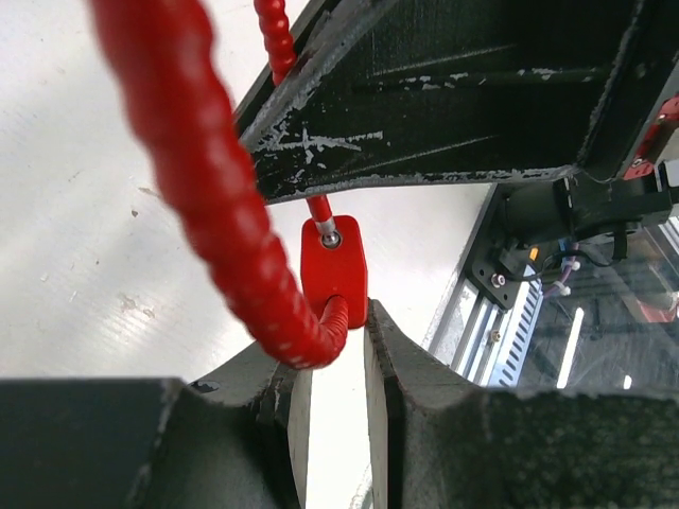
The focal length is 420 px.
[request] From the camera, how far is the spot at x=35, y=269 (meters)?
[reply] 0.216 meters
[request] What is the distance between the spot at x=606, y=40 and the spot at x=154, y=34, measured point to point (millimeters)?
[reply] 80 millimeters
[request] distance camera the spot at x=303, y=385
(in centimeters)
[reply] 9.9 centimeters
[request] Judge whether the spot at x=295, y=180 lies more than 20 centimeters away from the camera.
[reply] nope
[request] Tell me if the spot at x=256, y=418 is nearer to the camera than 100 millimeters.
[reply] yep
